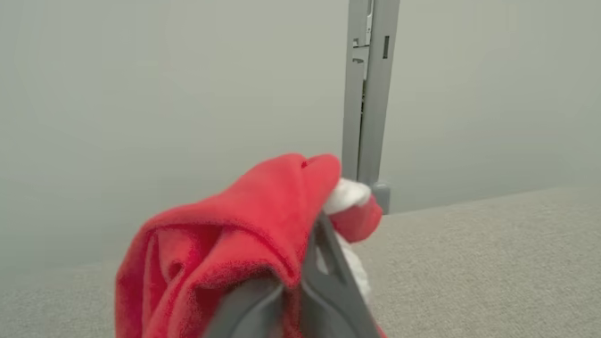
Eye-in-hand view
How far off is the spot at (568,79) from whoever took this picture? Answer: It's 802 millimetres away.
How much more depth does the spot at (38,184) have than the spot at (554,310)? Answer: About 274 millimetres.
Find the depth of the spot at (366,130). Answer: Estimated at 749 millimetres.
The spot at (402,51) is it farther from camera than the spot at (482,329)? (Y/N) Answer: Y
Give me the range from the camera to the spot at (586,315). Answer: Depth: 357 millimetres.
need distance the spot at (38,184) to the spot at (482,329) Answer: I get 625 millimetres.
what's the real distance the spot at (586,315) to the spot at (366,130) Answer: Just about 450 millimetres.
